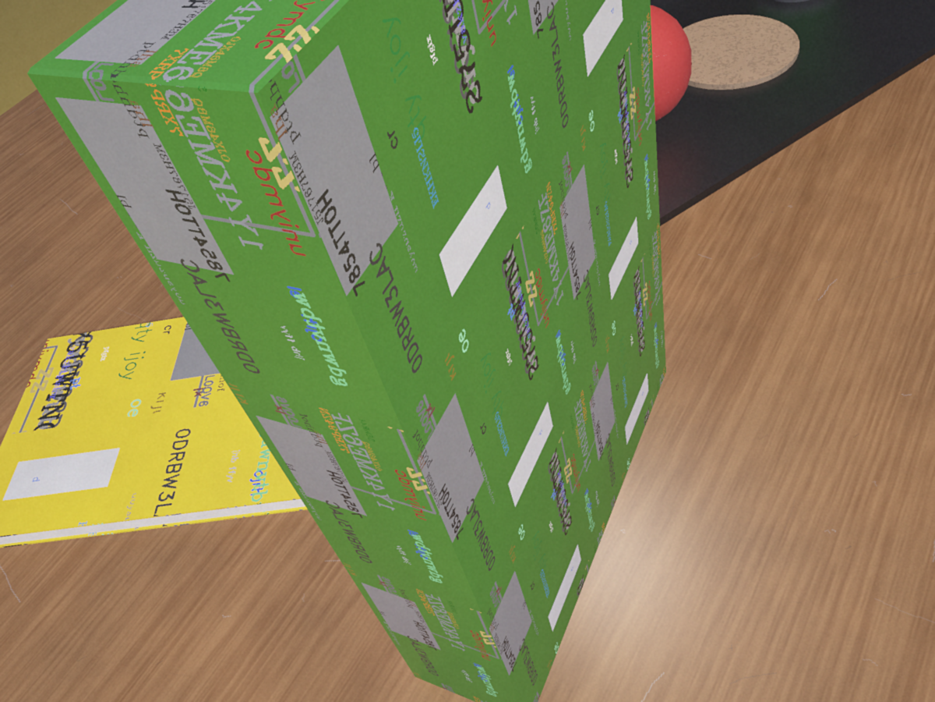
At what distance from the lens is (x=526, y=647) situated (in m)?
0.32

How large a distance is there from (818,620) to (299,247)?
0.29m

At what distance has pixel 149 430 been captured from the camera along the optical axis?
0.48 m

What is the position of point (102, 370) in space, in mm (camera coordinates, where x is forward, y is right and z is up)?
(524, -227, -12)

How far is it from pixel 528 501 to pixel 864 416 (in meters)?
0.21

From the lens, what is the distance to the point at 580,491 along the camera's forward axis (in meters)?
0.34

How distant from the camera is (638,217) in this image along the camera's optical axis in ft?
1.12

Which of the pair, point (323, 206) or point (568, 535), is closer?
point (323, 206)

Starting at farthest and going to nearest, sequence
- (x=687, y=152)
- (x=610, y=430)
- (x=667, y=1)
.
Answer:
(x=667, y=1) → (x=687, y=152) → (x=610, y=430)

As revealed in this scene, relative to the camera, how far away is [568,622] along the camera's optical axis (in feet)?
1.20

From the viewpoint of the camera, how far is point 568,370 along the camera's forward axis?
0.30 meters

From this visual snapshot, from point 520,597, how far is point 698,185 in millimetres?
330

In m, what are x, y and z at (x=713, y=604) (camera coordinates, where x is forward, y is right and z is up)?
(0.361, 0.105, -0.108)

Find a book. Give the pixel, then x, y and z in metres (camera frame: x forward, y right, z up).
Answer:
(132, 441), at (0.479, -0.190, -0.051)

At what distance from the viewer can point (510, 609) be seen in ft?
0.96

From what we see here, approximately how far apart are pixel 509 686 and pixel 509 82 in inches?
8.58

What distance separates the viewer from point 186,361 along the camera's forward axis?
1.686 ft

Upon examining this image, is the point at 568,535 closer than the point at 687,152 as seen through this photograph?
Yes
